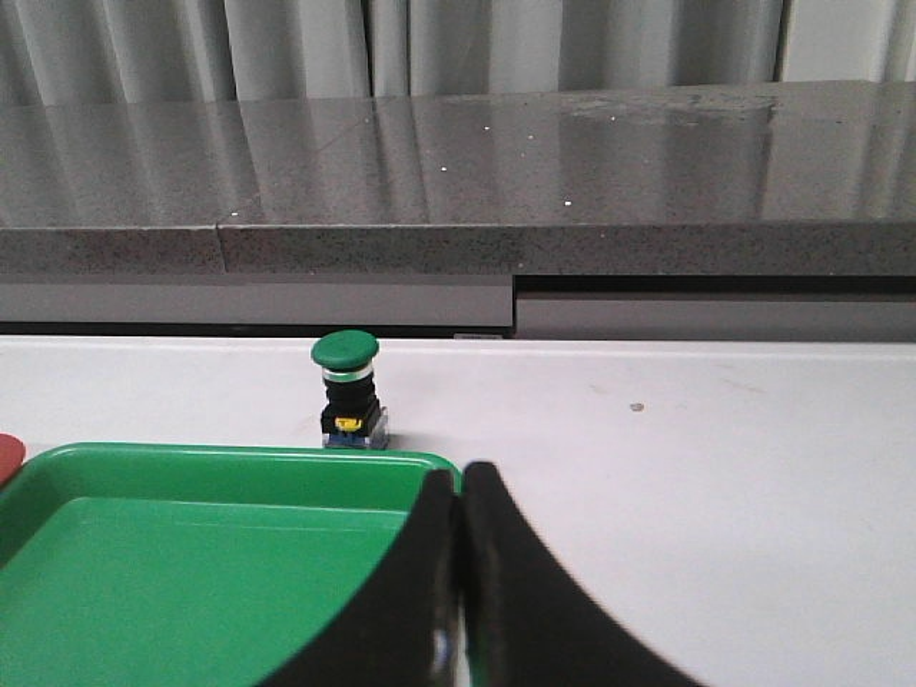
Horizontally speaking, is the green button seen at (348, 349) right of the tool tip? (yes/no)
No.
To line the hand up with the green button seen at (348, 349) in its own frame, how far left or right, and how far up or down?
It's 6.4 cm to the left and 7.9 cm down in the gripper's frame.
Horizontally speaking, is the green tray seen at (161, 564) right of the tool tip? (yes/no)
No.
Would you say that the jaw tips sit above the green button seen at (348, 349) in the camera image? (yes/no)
No.
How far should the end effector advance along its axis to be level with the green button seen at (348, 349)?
Around 26.6 cm to go.
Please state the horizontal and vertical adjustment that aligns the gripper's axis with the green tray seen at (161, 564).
The alignment correction needed for the green tray seen at (161, 564) in the end effector's frame is 15.1 cm to the left and 16.6 cm down.
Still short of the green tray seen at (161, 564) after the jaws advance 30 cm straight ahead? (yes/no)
No.
